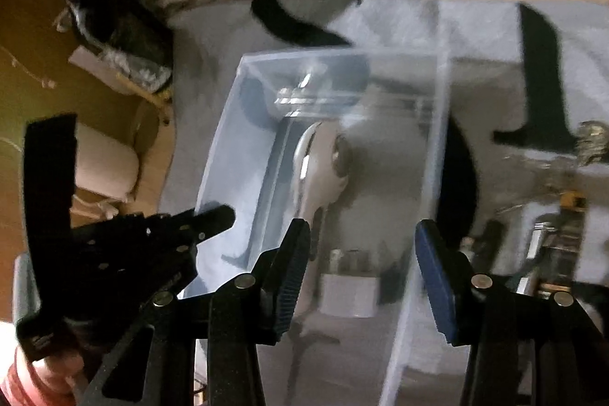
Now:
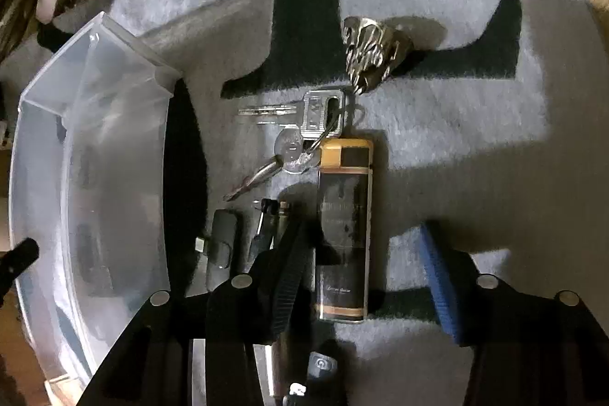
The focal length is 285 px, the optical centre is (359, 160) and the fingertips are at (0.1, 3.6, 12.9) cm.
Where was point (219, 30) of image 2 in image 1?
[483, 87]
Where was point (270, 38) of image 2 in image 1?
[524, 109]
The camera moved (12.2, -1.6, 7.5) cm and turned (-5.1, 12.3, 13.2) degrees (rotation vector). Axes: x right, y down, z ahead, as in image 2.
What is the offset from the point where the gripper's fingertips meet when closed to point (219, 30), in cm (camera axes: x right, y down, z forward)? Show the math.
Match in image 1: (483, 87)
Lens distortion: too large to triangulate
Depth by eye ≈ 14.5 cm
Right of the camera ≈ -8.5 cm
Down from the camera ≈ -7.9 cm
From the fingertips = (right, down, depth) - fingertips = (-8.5, -7.9, 14.5) - (0.1, 3.6, 12.9) = (-8.6, -11.5, 1.6) cm
Between the fingers? no
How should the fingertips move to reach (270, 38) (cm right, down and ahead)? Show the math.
Match in image 1: (524, 109)
Lens distortion: too large to triangulate
Depth by eye ≈ 13.9 cm
Right of the camera ≈ -4.8 cm
Down from the camera ≈ -6.7 cm
From the fingertips = (right, down, depth) - fingertips = (-4.8, -6.7, 13.9) - (0.1, 3.6, 12.9) = (-4.9, -10.3, 1.0) cm
Between the fingers? no
